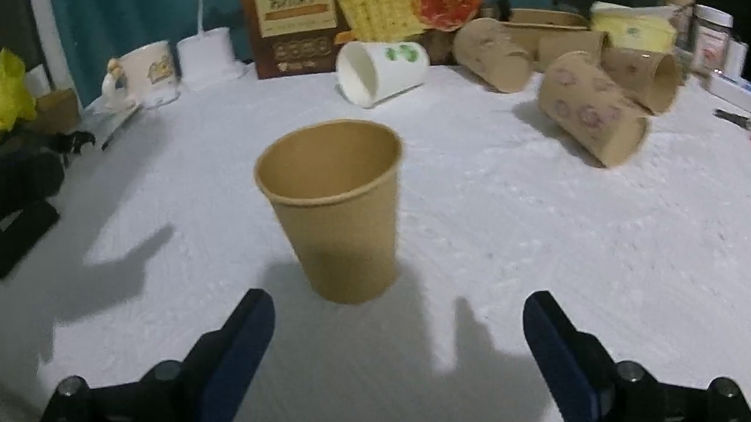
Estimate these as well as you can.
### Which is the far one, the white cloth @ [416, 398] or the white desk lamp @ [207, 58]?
the white desk lamp

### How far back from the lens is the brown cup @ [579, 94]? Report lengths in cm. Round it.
about 30 cm

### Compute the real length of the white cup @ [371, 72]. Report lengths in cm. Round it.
about 11 cm

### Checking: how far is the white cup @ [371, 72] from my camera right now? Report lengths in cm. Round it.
about 44 cm

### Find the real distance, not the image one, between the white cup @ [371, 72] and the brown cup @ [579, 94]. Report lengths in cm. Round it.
about 24 cm

